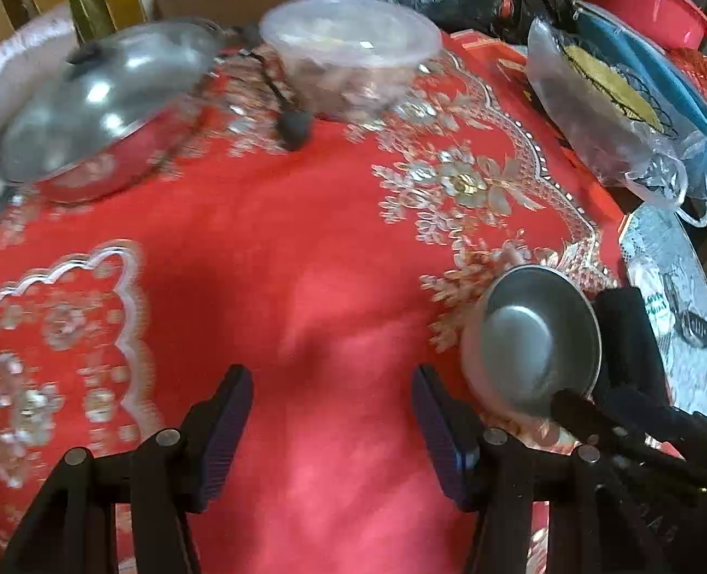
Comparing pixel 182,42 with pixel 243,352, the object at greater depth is pixel 182,42.
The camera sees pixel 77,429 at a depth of 0.173 m.
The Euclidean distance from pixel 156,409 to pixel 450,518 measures 0.212 m.
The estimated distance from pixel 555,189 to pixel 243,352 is 0.332 m.
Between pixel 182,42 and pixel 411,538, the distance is 0.486 m.
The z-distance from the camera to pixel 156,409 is 0.190 m.
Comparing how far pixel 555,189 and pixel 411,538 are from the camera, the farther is pixel 555,189.
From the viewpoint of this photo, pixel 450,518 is 0.180 m away.
